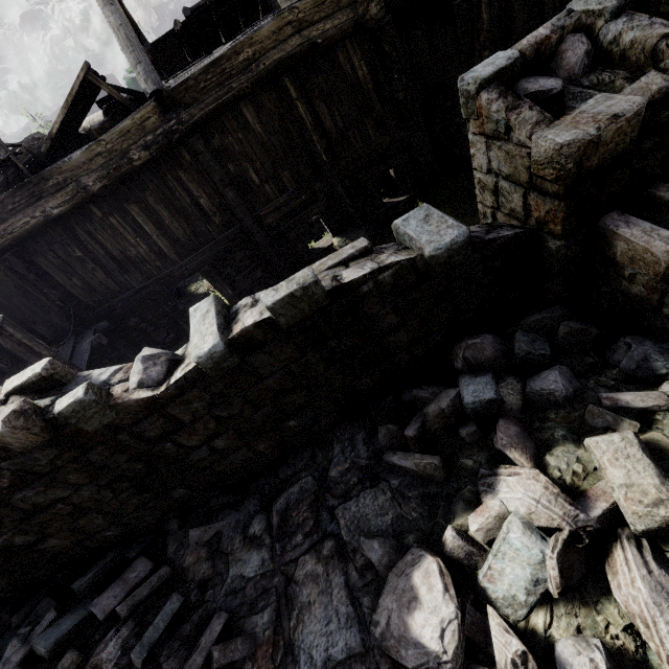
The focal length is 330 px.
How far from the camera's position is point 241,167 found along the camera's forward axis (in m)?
7.83

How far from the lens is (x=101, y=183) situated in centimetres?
712

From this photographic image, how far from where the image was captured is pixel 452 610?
8.64ft

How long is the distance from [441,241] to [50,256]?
8721 millimetres

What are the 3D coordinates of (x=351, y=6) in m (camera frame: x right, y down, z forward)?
(0.35, -6.65, 6.79)

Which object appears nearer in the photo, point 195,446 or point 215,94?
point 195,446

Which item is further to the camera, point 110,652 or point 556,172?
point 110,652

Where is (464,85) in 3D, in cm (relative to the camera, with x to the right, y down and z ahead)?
(127, -244, 327)

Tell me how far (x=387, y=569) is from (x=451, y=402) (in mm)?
1777

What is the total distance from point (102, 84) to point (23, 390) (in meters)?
7.11

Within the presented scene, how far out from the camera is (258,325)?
313cm

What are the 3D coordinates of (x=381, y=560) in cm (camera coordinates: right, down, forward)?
(47, 228, 337)

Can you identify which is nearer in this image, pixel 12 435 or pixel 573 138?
pixel 573 138

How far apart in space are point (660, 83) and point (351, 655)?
18.1ft

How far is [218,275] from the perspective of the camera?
911cm

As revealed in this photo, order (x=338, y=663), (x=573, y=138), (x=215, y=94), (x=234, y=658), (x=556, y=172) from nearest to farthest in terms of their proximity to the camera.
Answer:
(x=573, y=138), (x=556, y=172), (x=338, y=663), (x=234, y=658), (x=215, y=94)

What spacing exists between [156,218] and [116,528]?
6480mm

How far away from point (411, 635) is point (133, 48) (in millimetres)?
10928

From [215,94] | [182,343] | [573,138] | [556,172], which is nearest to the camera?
[573,138]

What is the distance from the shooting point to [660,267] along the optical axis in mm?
2820

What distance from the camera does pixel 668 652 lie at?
1.99m

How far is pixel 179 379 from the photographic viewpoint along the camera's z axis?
3275 millimetres

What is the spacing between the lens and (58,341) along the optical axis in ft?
28.5
